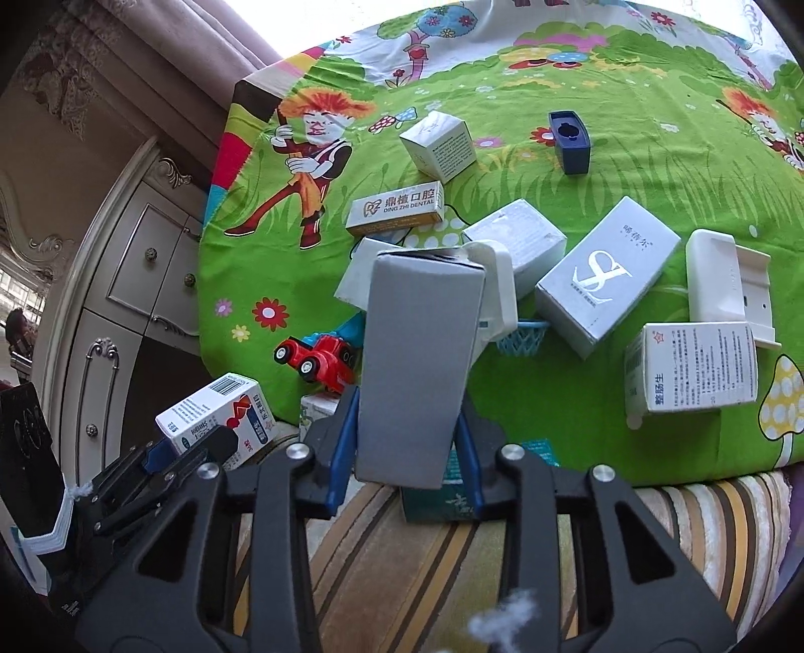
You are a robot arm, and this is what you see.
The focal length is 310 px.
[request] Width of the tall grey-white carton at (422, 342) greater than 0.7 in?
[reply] Yes.
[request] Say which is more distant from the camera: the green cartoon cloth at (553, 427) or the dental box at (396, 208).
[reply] Farther: the dental box
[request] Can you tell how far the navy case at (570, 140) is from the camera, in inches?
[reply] I'd estimate 7.0 in.
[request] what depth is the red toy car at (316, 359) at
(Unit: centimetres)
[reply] Close to 18.1 cm.
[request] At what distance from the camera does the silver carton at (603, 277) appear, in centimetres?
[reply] 12.6 cm.
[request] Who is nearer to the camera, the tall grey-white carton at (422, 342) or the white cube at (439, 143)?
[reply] That would be the tall grey-white carton.
